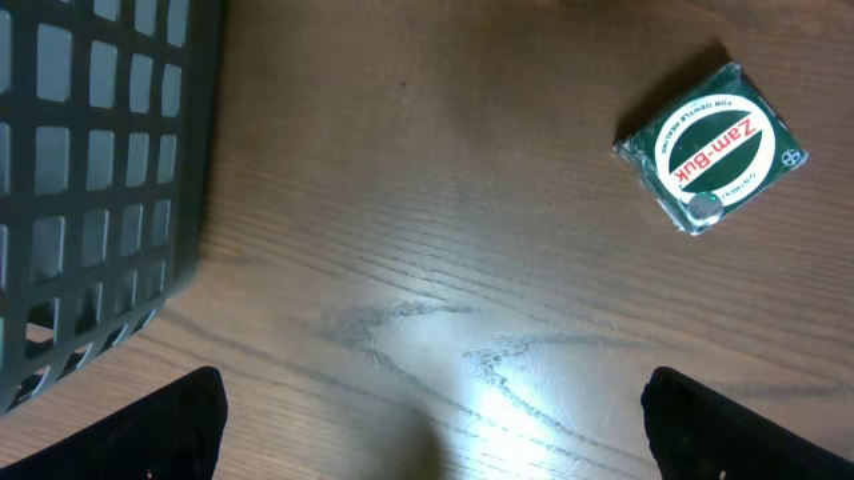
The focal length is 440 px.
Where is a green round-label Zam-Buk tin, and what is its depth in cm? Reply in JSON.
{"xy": [715, 148], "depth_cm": 21.4}
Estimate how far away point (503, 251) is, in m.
0.266
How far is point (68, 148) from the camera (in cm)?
17.1
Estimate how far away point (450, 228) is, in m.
0.269
